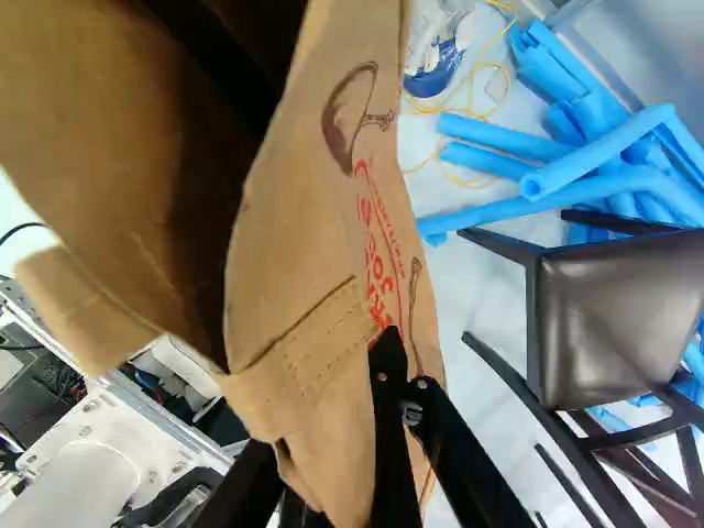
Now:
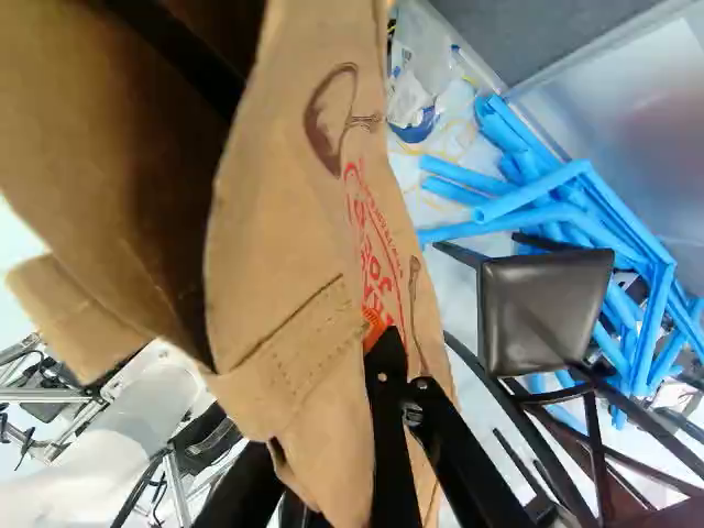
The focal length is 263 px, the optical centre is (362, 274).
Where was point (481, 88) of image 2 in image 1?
[516, 14]
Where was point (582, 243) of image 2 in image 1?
[663, 219]
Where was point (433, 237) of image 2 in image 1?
[458, 222]
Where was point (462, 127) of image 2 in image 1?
[492, 71]
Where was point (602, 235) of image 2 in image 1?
[688, 207]
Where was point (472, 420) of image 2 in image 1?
[509, 435]
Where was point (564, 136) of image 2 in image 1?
[633, 72]
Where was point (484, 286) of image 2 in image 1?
[541, 287]
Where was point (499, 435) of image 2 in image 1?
[542, 449]
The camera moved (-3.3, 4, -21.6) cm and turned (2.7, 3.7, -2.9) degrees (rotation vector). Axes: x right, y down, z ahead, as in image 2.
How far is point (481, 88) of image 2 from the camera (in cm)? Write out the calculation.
Same point in image 1: (516, 14)
Lens distortion: too large to triangulate
Depth by eye ≈ 94.5 cm
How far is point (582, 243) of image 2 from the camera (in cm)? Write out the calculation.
Same point in image 1: (663, 219)
Lens distortion: too large to triangulate
Depth by eye ≈ 100.8 cm
